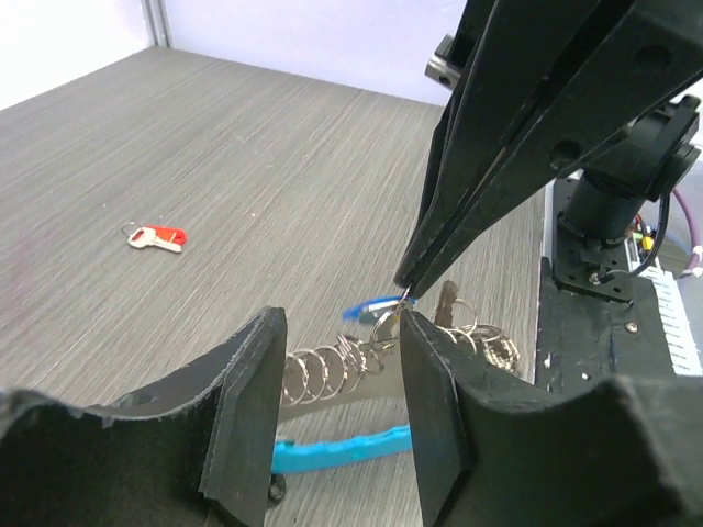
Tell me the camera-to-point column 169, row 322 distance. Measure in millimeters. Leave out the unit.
338
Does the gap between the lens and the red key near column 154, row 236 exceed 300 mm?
yep
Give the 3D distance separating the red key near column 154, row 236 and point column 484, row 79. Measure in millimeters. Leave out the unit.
360
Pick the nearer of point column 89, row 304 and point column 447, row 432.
point column 447, row 432
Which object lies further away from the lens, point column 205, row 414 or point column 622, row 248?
point column 622, row 248
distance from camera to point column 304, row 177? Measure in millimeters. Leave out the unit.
500
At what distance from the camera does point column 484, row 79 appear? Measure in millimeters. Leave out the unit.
122
